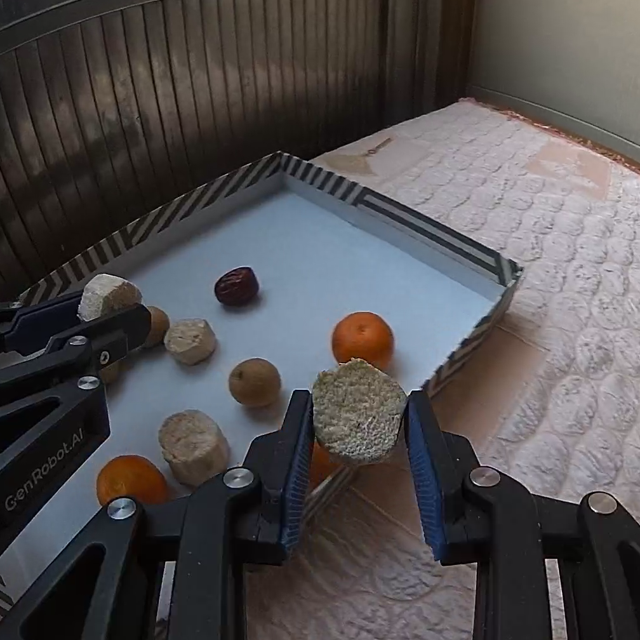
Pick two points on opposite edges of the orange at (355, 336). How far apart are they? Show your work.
Actual size ~ 3.1 cm
Endpoints: (332, 333), (393, 343)
Size in the image = sqrt((393 - 332)**2 + (343 - 333)**2) = 62 px
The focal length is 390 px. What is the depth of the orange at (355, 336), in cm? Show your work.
Distance = focal length * actual size / size in the image = 390 * 3.1 / 62 = 19.5 cm
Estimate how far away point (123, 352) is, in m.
0.131
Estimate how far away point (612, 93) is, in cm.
51.7
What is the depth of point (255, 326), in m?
0.225
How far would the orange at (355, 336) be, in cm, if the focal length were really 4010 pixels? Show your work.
Distance = focal length * actual size / size in the image = 4010 * 3.1 / 62 = 200.5 cm
